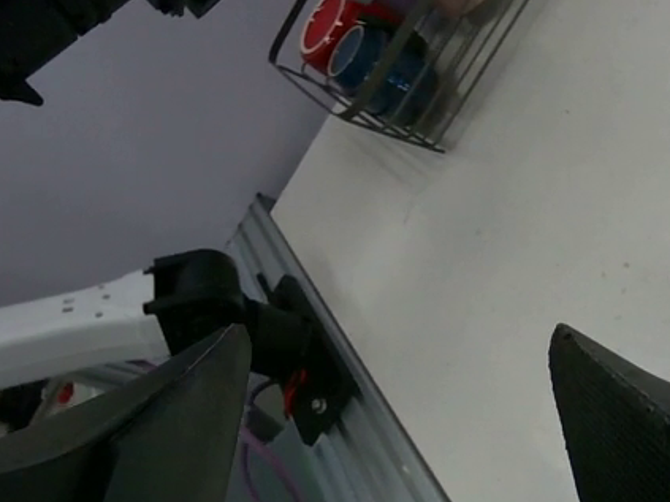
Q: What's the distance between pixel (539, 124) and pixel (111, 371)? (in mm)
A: 643 millimeters
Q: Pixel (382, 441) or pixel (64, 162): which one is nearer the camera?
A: pixel (382, 441)
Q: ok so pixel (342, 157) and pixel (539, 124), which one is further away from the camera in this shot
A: pixel (342, 157)
